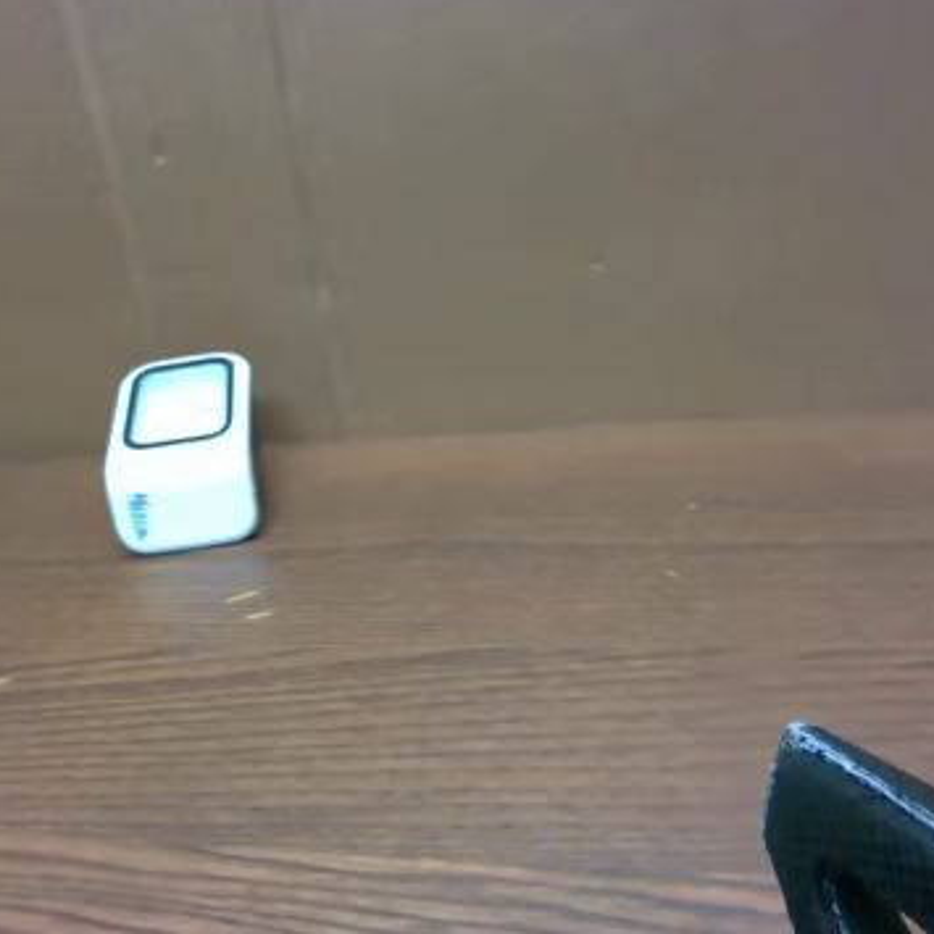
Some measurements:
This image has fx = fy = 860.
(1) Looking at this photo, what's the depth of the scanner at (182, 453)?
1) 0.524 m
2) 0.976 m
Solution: 1) 0.524 m
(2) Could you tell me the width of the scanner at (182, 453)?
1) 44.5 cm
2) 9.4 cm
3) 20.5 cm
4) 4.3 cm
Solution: 2) 9.4 cm
